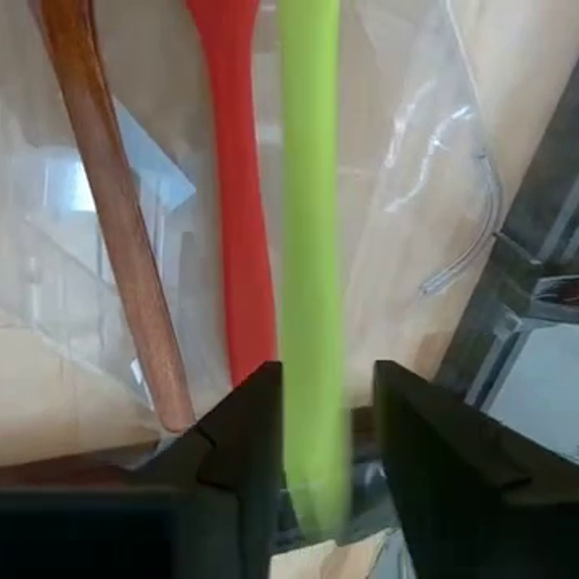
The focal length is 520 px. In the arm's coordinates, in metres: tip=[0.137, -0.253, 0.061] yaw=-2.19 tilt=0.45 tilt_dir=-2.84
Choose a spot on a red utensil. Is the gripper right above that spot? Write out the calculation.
Red utensil: pixel (234, 192)
Where the gripper would land: (242, 249)
Offset right in the image ~ -0.002 m
Offset up in the image ~ 0.018 m
Image right, in the arm's axes = (cos(yaw), sin(yaw)) = (cos(-2.19), sin(-2.19)) = (-0.580, -0.814)
Image up, in the arm's axes = (-sin(yaw), cos(yaw)) = (0.814, -0.580)
Move = offset right * image right + offset up * image up = -0.002 * (-0.580, -0.814) + 0.018 * (0.814, -0.580) = (0.016, -0.009) m
Goal = tip + move = (0.137, -0.253) + (0.016, -0.009) = (0.153, -0.262) m
Length of the move = sqrt(0.016**2 + (-0.009)**2) = 0.018 m
Lined up (within 0.02 m)? 0.018 < 0.02, so yes
